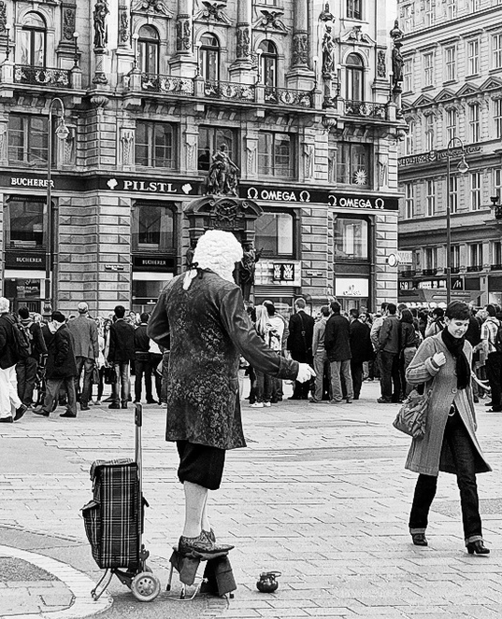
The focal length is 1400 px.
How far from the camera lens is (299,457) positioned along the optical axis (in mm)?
17228

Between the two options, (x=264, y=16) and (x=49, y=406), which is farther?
(x=264, y=16)

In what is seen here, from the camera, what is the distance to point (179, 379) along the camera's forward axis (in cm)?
845

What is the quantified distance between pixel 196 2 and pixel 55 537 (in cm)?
5241

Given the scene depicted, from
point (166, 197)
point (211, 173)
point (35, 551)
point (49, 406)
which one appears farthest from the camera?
point (166, 197)

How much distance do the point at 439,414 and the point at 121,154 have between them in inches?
1896

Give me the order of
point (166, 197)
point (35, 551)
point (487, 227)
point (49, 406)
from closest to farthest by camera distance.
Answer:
1. point (35, 551)
2. point (49, 406)
3. point (166, 197)
4. point (487, 227)

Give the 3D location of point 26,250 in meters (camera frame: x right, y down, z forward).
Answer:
(-9.09, -2.39, 56.79)

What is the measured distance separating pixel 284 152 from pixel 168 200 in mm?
6845

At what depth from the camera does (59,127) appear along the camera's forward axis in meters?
54.1

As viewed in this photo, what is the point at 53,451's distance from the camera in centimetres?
1747

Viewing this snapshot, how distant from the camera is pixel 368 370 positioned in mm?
37819

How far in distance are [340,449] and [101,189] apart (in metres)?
40.0

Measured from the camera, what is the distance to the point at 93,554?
8.13 m

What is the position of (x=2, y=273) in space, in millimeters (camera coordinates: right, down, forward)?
(-9934, -1459, 56054)

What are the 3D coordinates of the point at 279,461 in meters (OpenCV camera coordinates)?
(0.33, 1.79, 16.59)

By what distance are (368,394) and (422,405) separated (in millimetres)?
21574

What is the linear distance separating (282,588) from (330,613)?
761 mm

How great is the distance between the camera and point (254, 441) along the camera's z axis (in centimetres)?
1932

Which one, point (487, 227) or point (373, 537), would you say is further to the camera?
point (487, 227)

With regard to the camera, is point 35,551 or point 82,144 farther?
point 82,144

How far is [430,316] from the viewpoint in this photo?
35.5m

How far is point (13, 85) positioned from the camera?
2179 inches
